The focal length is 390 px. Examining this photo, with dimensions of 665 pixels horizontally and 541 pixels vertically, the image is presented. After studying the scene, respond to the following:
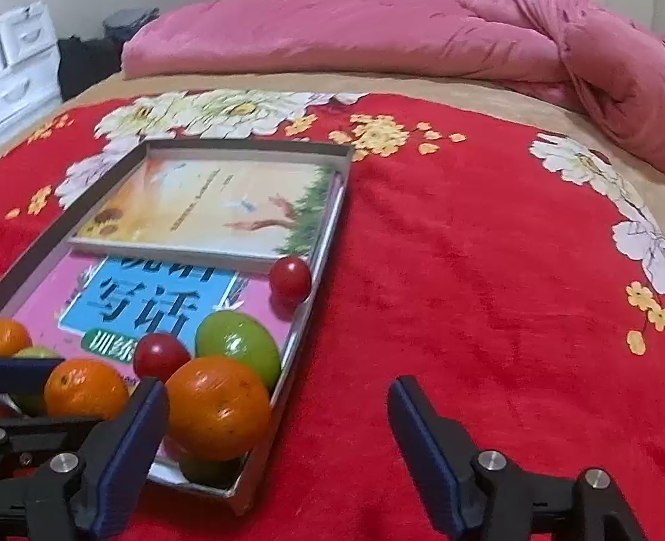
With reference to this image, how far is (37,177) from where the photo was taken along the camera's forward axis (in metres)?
0.372

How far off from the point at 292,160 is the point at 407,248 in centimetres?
15.0

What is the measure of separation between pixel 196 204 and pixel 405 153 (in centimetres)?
20.2

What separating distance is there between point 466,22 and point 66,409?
78.2cm

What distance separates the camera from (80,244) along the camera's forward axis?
27.1 centimetres

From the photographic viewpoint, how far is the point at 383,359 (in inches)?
8.18

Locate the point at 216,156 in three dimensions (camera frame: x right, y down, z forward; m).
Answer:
(-0.113, -0.114, 0.365)

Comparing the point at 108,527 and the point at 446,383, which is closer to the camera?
the point at 108,527

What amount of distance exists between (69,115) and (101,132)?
176 mm

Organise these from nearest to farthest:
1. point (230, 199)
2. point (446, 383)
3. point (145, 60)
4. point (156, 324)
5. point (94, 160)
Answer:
1. point (446, 383)
2. point (156, 324)
3. point (230, 199)
4. point (94, 160)
5. point (145, 60)

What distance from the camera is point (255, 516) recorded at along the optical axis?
0.478 ft

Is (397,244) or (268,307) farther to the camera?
(397,244)

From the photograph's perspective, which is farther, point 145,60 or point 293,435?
point 145,60

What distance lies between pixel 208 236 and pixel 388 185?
157 mm

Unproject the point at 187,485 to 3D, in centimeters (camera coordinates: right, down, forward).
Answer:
(-5.4, 8.4, 12.8)

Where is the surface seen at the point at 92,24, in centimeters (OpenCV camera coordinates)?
(-132.6, -145.9, 162.6)

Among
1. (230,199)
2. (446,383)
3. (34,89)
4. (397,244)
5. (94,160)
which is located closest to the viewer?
(446,383)

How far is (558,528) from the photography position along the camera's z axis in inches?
2.57

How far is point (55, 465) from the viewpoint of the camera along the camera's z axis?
0.061 metres

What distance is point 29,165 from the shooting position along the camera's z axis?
401 millimetres

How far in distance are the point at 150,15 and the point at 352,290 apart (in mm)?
2361

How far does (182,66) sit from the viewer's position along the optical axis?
681mm

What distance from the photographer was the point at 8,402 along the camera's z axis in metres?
0.145
